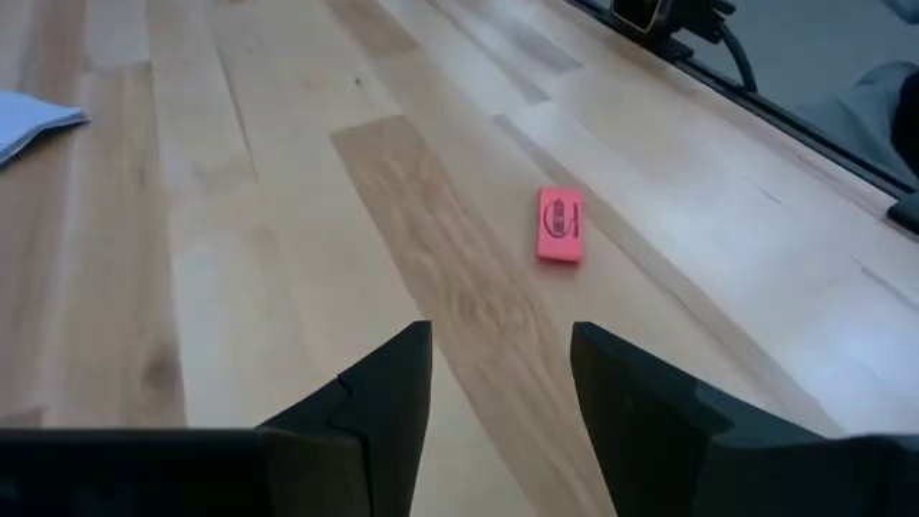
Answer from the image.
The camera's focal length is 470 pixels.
| approach-axis distance from fingertips to the pink eraser located at [560, 237] | 3.6in |
| left or right from the jaws to the pink eraser located at [560, 237] | Right |
